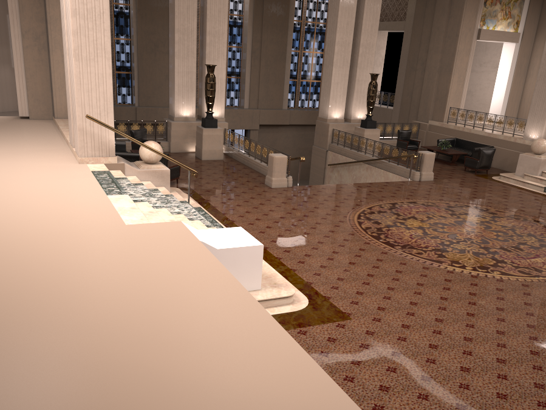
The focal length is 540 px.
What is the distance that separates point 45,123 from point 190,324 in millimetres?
12756

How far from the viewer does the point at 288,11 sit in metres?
25.6

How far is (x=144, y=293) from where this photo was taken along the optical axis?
5176mm

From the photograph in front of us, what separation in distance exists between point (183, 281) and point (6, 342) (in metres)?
1.84

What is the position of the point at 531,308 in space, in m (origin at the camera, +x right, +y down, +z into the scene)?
(3.79, 1.52, 7.78)

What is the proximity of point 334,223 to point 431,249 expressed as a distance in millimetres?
2091

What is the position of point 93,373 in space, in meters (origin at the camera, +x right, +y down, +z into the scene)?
(-1.32, 1.23, 3.82)

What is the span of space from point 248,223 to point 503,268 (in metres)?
4.83

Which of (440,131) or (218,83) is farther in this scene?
(440,131)

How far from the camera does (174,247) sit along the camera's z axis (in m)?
6.46

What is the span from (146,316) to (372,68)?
17545 mm

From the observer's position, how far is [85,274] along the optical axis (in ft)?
18.1

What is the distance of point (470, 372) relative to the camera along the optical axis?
5.97 metres

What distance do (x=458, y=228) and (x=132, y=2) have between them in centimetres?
1718

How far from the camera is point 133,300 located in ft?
16.4

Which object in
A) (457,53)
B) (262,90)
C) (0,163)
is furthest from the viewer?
(262,90)

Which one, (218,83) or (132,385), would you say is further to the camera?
(218,83)

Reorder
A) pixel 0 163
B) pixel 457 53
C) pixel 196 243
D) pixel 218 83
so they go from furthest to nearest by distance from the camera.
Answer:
1. pixel 457 53
2. pixel 218 83
3. pixel 0 163
4. pixel 196 243

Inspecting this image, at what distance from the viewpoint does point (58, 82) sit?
15387 mm

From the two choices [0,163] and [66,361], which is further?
[0,163]

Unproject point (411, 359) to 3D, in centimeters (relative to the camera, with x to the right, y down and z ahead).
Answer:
(163, 181, 615)

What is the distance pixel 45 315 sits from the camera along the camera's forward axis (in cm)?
461

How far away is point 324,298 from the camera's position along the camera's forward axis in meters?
7.63
